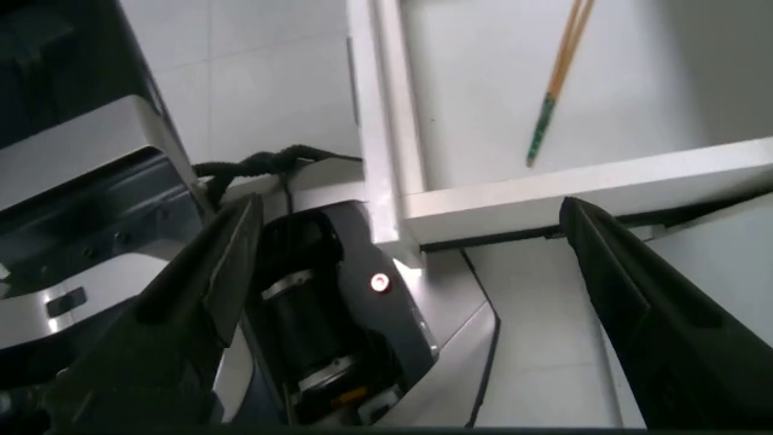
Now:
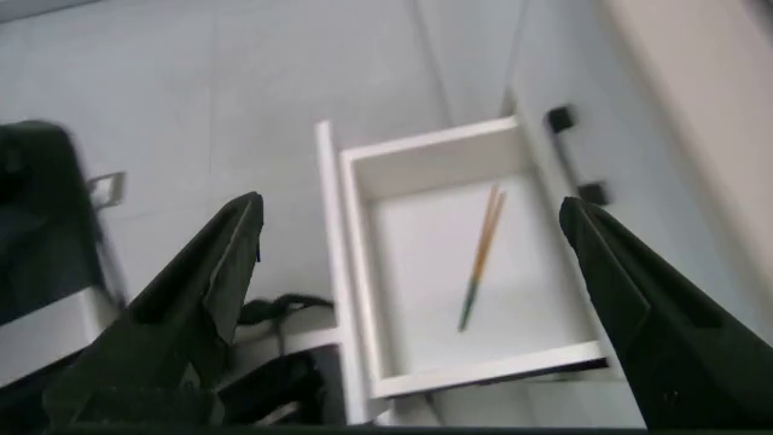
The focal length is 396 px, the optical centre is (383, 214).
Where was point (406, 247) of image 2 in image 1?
[455, 56]
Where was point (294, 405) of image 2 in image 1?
[306, 273]
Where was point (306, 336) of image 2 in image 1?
[320, 192]
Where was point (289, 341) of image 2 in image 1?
[299, 197]
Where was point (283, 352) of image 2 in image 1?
[292, 209]
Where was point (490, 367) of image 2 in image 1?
[588, 178]
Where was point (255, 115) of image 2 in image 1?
out of view
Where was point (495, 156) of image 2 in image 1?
out of view
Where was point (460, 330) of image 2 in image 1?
[526, 160]
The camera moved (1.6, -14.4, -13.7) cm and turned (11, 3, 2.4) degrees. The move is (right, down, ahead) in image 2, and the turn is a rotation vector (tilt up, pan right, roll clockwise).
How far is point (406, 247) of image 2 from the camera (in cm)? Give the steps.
Match in image 1: (455, 56)
Lens distortion: small
With the camera's turn undone = (455, 56) rotated by (-11, -3, -2.4) degrees = (426, 137)
Shift in y = 137 − 247 = -110 px
Pixels from centre = 137 − 214 = -77 px
Depth = (focal length × move down − pixels from centre × move ahead) / shift = (396 × (-14.4) − (-77) × (-13.7)) / (-110) = (-5702.4 − 1054.9) / (-110) = -6757.3 / (-110) = 61.4 cm
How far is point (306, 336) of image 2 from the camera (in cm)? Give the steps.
Match in image 1: (320, 192)
Lens distortion: small
With the camera's turn undone = (320, 192) rotated by (-11, -3, -2.4) degrees = (299, 272)
Shift in y = 272 − 336 = -64 px
Pixels from centre = 272 − 214 = 58 px
Depth = (focal length × move down − pixels from centre × move ahead) / shift = (396 × (-14.4) − 58 × (-13.7)) / (-64) = (-5702.4 − (-794.6)) / (-64) = -4907.8 / (-64) = 76.7 cm
